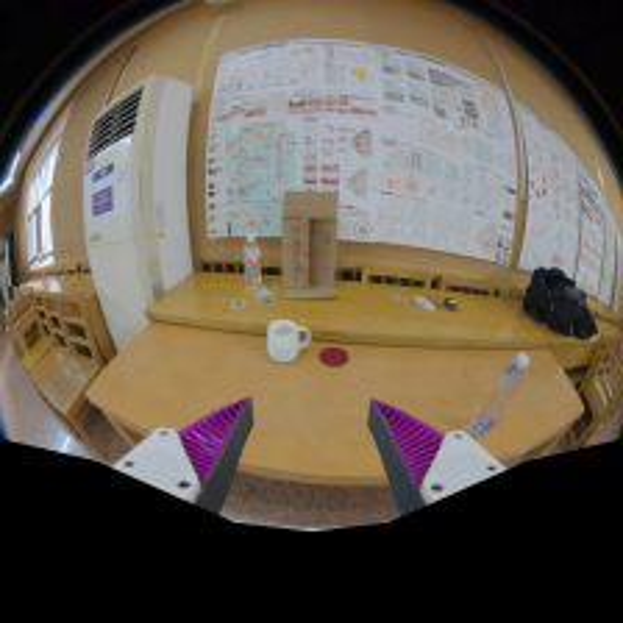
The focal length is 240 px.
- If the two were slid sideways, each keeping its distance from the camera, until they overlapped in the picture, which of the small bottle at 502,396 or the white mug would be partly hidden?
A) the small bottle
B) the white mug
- B
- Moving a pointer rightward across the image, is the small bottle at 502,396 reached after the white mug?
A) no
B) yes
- B
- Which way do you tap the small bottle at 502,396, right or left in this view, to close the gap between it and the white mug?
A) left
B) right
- A
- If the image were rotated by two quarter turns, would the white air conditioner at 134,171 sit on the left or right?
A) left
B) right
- B
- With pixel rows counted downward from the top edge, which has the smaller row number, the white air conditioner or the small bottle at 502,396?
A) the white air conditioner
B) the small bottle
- A
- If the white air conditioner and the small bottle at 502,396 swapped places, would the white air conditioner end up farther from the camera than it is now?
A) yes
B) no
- B
